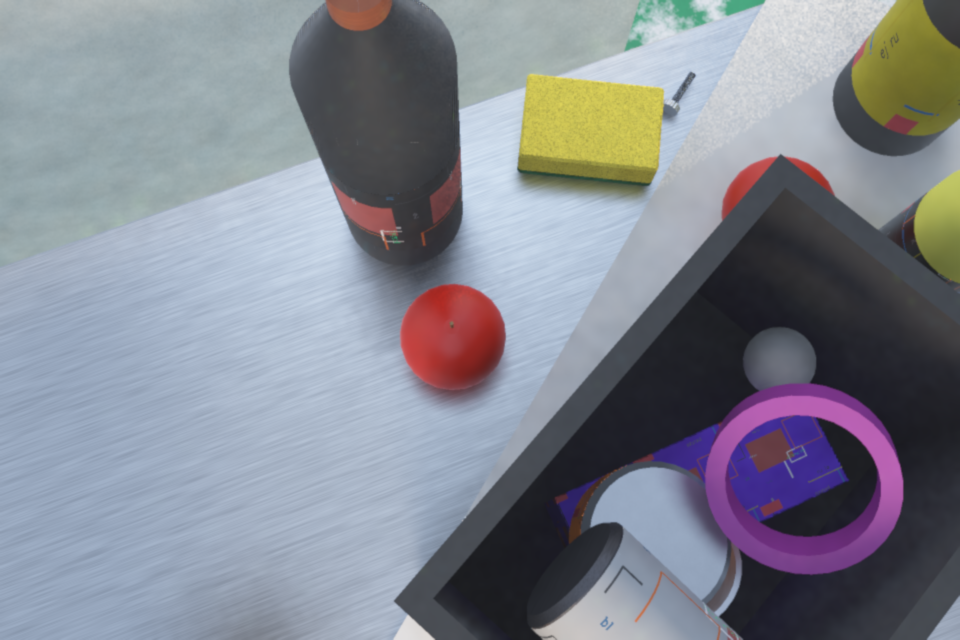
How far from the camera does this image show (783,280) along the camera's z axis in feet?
1.975

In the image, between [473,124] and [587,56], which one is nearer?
[473,124]

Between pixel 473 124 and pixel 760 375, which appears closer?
pixel 760 375

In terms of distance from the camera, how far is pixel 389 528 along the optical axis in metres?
0.691

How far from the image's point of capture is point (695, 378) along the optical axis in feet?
2.327

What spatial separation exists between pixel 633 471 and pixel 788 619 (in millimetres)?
161

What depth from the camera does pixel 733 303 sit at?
690mm

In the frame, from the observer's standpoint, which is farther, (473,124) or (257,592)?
(473,124)

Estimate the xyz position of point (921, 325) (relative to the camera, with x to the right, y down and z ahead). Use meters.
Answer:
(0.235, 0.003, 0.524)

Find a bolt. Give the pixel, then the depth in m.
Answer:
[673, 103], 0.746 m

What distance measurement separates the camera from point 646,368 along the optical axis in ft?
2.332

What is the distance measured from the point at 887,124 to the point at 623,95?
0.621ft

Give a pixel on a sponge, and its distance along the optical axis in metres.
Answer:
[591, 130], 0.720 metres

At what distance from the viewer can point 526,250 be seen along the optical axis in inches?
28.95

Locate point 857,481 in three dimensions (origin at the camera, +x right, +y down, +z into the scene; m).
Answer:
(0.266, 0.114, 0.694)

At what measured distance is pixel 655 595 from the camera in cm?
45.7

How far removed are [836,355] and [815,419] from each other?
52 millimetres

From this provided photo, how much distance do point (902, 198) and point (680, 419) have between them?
0.242 metres

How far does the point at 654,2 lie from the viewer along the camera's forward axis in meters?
1.678
